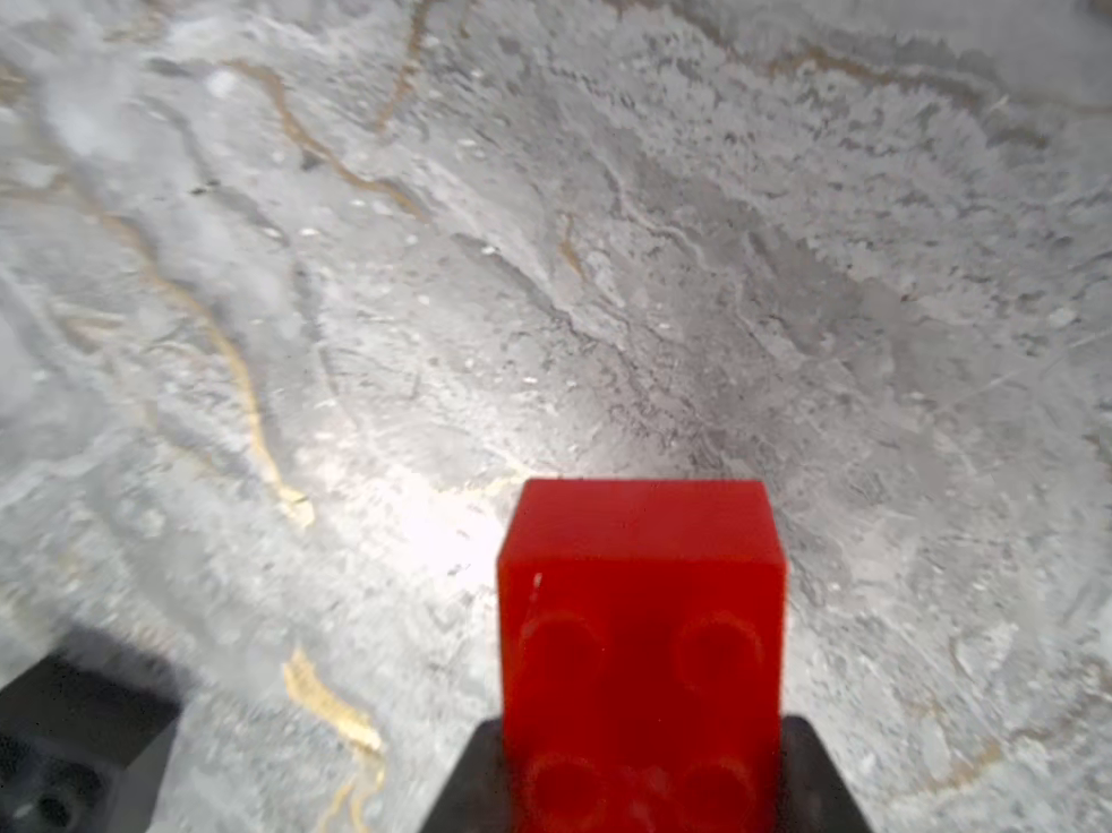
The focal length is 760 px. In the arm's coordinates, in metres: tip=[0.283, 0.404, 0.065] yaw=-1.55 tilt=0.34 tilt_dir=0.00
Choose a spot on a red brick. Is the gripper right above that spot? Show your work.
Red brick: at (638, 594)
Going straight down, the gripper lands at: (655, 765)
Error right in the picture ≈ -0.001 m
Error up in the picture ≈ 0.026 m
Picture right, in the arm's axes = (cos(yaw), sin(yaw)) = (cos(-1.55), sin(-1.55)) = (0.021, -1.000)
Picture up, in the arm's axes = (-sin(yaw), cos(yaw)) = (1.000, 0.021)
Move = error right × picture right + error up × picture up = -0.001 × (0.021, -1.000) + 0.026 × (1.000, 0.021) = (0.026, 0.002) m
New position = tip + move = (0.283, 0.404) + (0.026, 0.002) = (0.309, 0.406) m
Distance to move = √(0.026² + 0.002²) = 0.026 m
Lined up (within 0.02 m)? 0.026 ≥ 0.02, so no
